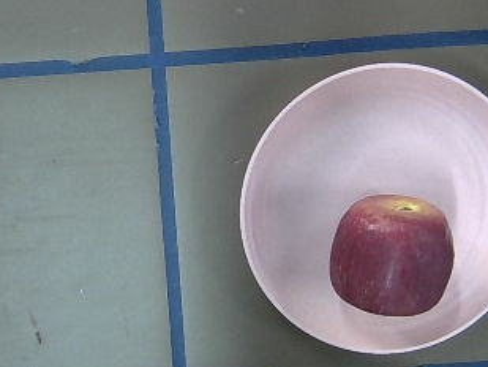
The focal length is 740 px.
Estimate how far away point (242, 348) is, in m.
0.542
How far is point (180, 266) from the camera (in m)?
0.531
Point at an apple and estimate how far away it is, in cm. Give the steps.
Location: (390, 252)
Endpoints: (330, 255), (454, 255)
Apparent size = 454 − 330 = 124 px
Physical size ≈ 7.5 cm
Depth = focal length × physical size ÷ apparent size = 740 × 7.5 ÷ 124 = 44.8 cm
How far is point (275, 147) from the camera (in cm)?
49.9
